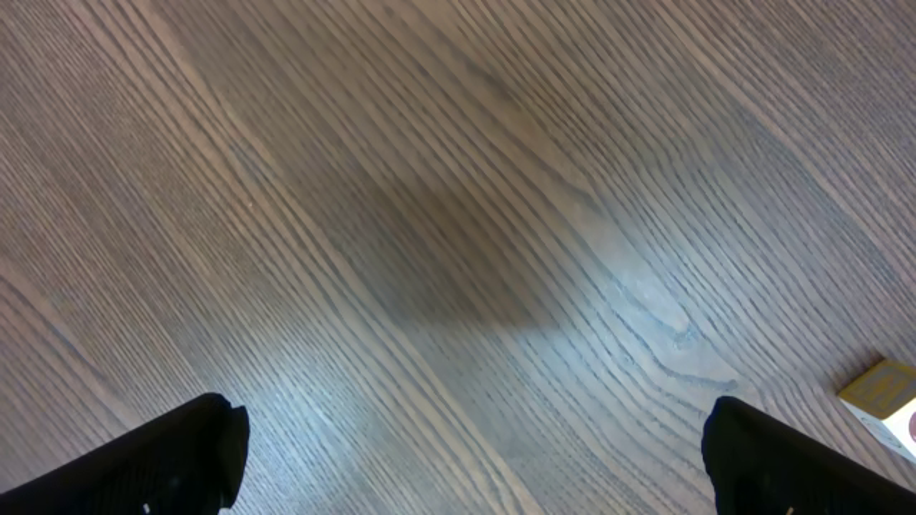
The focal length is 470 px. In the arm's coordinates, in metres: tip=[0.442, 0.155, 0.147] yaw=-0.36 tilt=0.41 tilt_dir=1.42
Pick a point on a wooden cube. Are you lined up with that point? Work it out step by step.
Wooden cube: pixel (879, 395)
Going straight down, the gripper lands at: (484, 306)
Offset right in the image ≈ 0.183 m
Offset up in the image ≈ -0.033 m
Image right, in the arm's axes = (cos(yaw), sin(yaw)) = (cos(-0.36), sin(-0.36)) = (0.936, -0.352)
Image up, in the arm's axes = (-sin(yaw), cos(yaw)) = (0.352, 0.936)
Move = offset right * image right + offset up * image up = 0.183 * (0.936, -0.352) + (-0.033) * (0.352, 0.936) = (0.160, -0.095) m
Goal = tip + move = (0.442, 0.155) + (0.160, -0.095) = (0.602, 0.060) m
Distance to move = sqrt(0.160^2 + (-0.095)^2) = 0.186 m
Lined up (within 0.02 m)? 0.186 >= 0.02, so no
